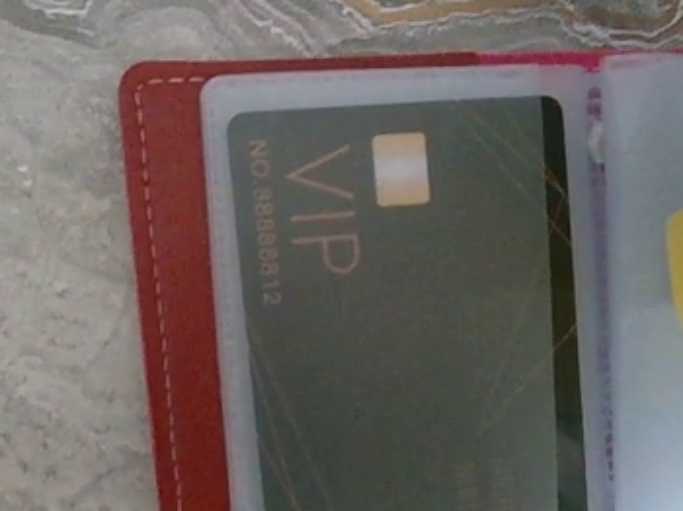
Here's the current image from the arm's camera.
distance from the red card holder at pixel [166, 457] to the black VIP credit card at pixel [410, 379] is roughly 4.1 cm
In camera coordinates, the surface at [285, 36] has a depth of 13.1 cm.
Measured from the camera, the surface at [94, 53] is 12.6 cm away.
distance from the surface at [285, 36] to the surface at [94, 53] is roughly 3.1 cm
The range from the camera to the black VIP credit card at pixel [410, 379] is 12.1 cm.
